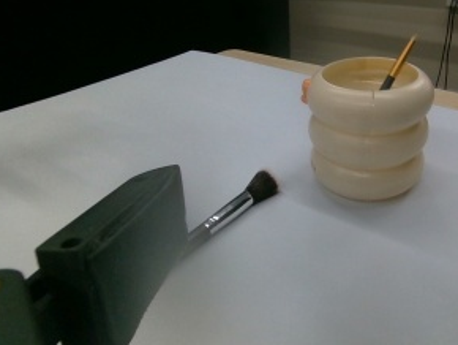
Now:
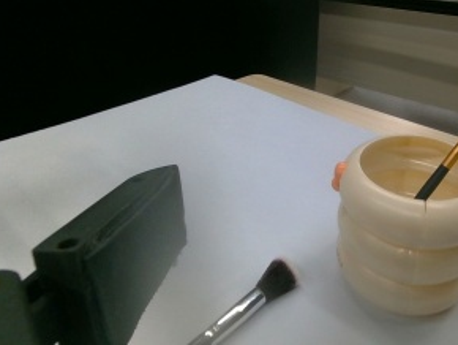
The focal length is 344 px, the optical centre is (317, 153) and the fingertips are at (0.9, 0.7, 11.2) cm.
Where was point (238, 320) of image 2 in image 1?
[231, 215]
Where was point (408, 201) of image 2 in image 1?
[360, 94]
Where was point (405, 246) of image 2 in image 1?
[361, 133]
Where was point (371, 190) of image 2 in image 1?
[332, 92]
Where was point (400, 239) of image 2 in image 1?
[356, 127]
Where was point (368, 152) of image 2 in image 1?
[330, 70]
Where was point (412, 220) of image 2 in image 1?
[364, 107]
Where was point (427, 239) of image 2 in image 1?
[377, 123]
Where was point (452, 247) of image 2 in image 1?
[400, 130]
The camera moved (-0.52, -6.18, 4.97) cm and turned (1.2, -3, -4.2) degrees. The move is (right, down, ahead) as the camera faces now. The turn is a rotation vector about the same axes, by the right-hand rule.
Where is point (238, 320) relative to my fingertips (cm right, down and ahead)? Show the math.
In image 1: (231, 215)
Lens distortion: small
Without the rotation = (231, 215) rotated by (-1.2, 3, 4.2) degrees = (245, 216)
Shift in y = 216 - 320 = -104 px
Pixels from centre = 216 - 153 = 63 px
Depth = (focal length × move down - pixels from centre × move ahead) / shift = (344 × (-6.18) - 63 × 4.97) / (-104) = (-2125.92 - 313.11) / (-104) = -2439.03 / (-104) = 23.5 cm
Right of the camera = (x - centre x) × depth / focal length = (238 - 317) × 23.5 / 344 = -5.4 cm
Down from the camera = (y - centre y) × depth / focal length = (320 - 153) × 23.5 / 344 = 11.4 cm
Offset = (right, down, depth) - fingertips = (-5.4, 11.4, 23.5) - (0.9, 0.7, 11.2) = (-6.3, 10.7, 12.3) cm
Would closing now pinch that exact spot? no
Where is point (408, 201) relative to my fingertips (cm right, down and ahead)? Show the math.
In image 1: (360, 94)
Lens distortion: small
Without the rotation = (360, 94) rotated by (-1.2, 3, 4.2) degrees = (382, 105)
Shift in y = 105 - 201 = -96 px
Pixels from centre = 105 - 153 = -48 px
Depth = (focal length × move down - pixels from centre × move ahead) / shift = (344 × (-6.18) - (-48) × 4.97) / (-96) = (-2125.92 - (-238.56)) / (-96) = -1887.36 / (-96) = 19.7 cm
Right of the camera = (x - centre x) × depth / focal length = (408 - 317) × 19.7 / 344 = 5.2 cm
Down from the camera = (y - centre y) × depth / focal length = (201 - 153) × 19.7 / 344 = 2.7 cm
Offset = (right, down, depth) - fingertips = (5.2, 2.7, 19.7) - (0.9, 0.7, 11.2) = (4.3, 2.0, 8.5) cm
Would closing now pinch that exact spot? no
